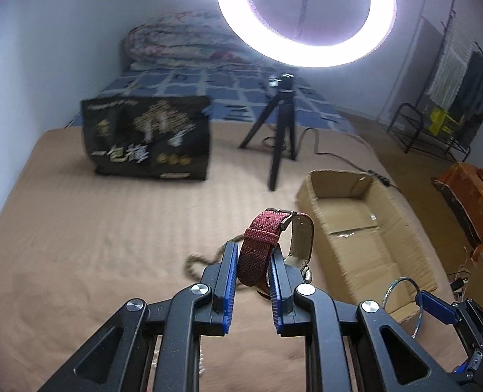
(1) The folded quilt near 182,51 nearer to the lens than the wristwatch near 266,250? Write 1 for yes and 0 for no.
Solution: 0
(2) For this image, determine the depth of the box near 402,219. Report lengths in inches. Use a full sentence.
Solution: The box near 402,219 lies at roughly 11.5 in from the camera.
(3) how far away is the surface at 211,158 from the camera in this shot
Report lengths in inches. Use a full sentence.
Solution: Looking through the camera, the surface at 211,158 is about 16.5 in away.
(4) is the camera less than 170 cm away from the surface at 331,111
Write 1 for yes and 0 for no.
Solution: 1
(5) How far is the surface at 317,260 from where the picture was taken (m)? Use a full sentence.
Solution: The surface at 317,260 appears at a camera distance of 0.287 m.
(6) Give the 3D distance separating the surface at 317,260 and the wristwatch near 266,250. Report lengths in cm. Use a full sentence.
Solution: The straight-line distance between the surface at 317,260 and the wristwatch near 266,250 is 21.9 cm.
